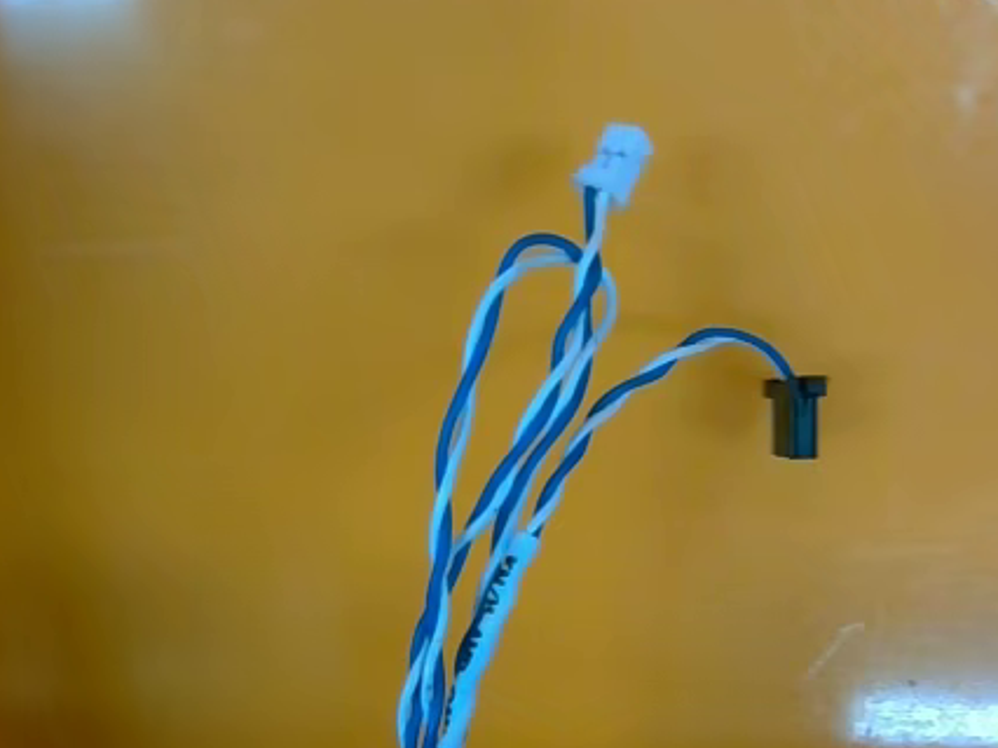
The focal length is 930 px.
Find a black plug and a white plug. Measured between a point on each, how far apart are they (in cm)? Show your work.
Black plug: pixel (797, 411), depth ≈ 12.3 cm
White plug: pixel (617, 151), depth ≈ 11.7 cm
Gap across the image ≈ 4.1 cm
Depth gap = 12.3 − 11.7 = 0.6 cm
Distance = √(gap across the image² + depth gap²) = √(4.1² + 0.6²) = 4.1 cm
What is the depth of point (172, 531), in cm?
14.8
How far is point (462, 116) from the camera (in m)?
0.118
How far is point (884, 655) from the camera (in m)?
0.141
